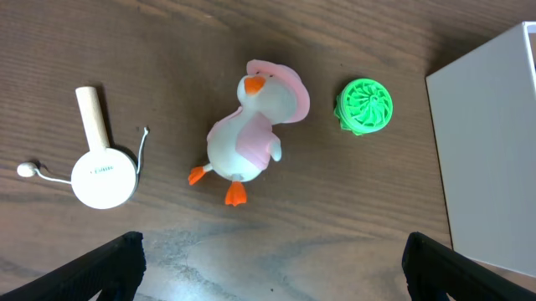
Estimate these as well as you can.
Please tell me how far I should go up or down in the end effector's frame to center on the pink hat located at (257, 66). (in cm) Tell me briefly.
It's 3.6cm up.
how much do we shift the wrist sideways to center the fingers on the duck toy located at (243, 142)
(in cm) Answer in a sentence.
The off-center distance of the duck toy located at (243, 142) from the gripper centerline is 2.0cm left.
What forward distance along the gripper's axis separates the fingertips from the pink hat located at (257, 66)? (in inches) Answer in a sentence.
The pink hat located at (257, 66) lies ahead of the gripper tips, along the gripper axis, by 6.3in.
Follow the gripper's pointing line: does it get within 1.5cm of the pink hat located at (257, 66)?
no
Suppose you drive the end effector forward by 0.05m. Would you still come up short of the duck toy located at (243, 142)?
yes
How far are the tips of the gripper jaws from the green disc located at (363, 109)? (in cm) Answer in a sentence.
The gap from the gripper tips to the green disc located at (363, 109) is around 19.3cm.
